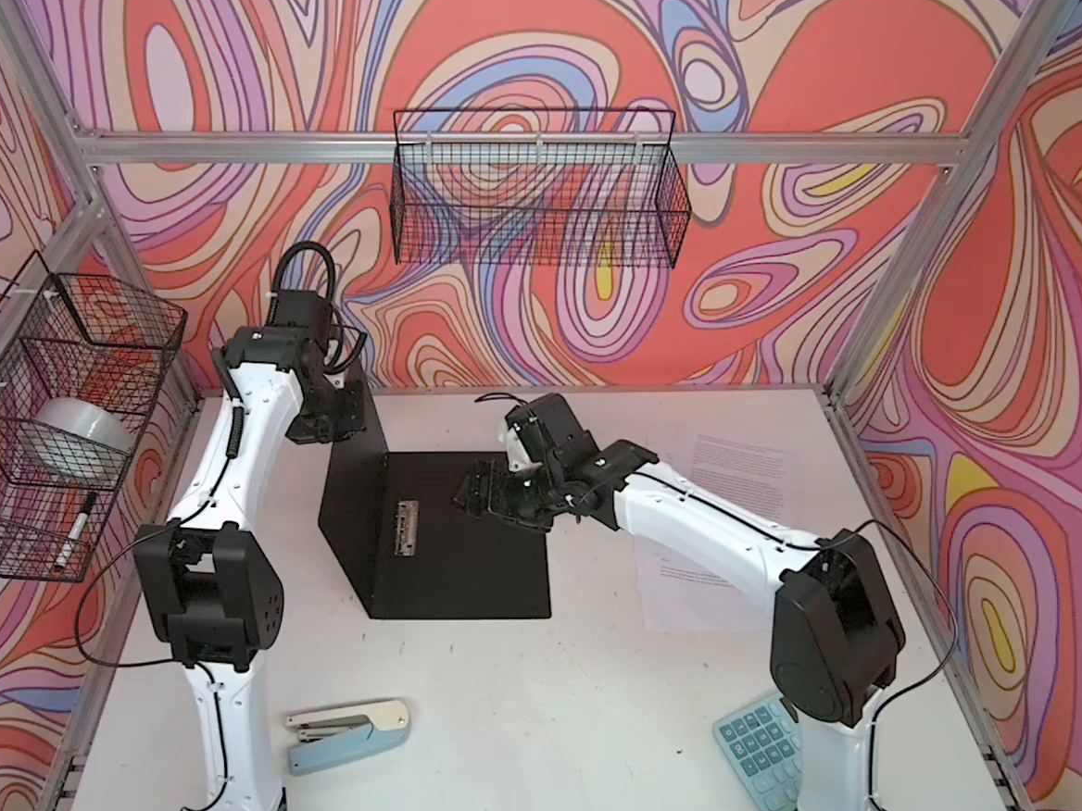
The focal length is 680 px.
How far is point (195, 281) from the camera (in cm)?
109.7
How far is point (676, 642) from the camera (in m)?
0.925
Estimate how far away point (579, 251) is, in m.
1.088
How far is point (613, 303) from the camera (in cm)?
115.8
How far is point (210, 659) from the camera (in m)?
0.579
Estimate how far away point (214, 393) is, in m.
1.263
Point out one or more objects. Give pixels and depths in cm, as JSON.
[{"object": "white tape roll", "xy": [91, 441], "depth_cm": 71.3}]
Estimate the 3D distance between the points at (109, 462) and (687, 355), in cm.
94.1
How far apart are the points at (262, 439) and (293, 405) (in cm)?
6.7
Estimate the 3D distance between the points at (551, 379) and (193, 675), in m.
0.860
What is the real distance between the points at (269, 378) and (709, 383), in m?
0.901
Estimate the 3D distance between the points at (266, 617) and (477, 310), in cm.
71.9
